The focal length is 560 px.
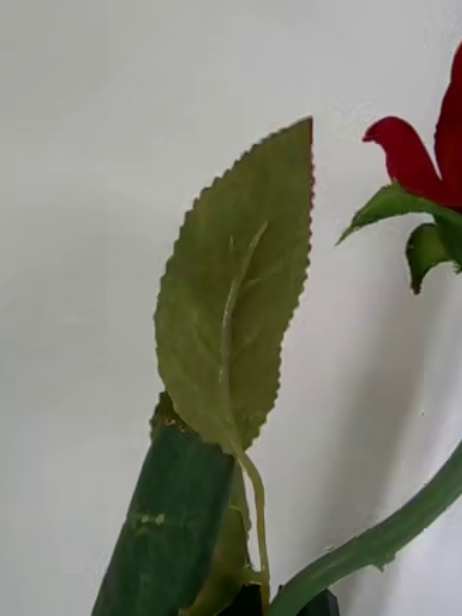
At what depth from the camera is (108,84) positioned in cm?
23.4

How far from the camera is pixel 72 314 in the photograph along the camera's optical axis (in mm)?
235

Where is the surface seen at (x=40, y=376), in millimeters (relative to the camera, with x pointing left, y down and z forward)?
(79, 29, 234)

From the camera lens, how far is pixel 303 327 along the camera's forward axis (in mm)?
244

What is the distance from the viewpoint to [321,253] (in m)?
0.244

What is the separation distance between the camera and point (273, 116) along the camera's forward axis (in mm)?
240

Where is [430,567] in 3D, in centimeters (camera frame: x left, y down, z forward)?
(-9.3, 12.2, 25.1)

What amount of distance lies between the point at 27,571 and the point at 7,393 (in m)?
0.077

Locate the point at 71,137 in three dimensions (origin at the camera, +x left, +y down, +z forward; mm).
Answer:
(65, -70, 233)

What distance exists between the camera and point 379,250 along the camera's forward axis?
0.807 feet

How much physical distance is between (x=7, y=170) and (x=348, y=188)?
143 mm

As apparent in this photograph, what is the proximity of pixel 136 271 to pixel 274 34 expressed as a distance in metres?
0.117

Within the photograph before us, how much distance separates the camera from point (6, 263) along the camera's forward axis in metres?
0.232

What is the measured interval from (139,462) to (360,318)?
116mm

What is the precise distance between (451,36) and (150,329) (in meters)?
0.187

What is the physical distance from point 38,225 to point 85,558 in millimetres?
143

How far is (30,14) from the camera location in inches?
9.07

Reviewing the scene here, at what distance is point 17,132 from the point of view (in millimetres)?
231
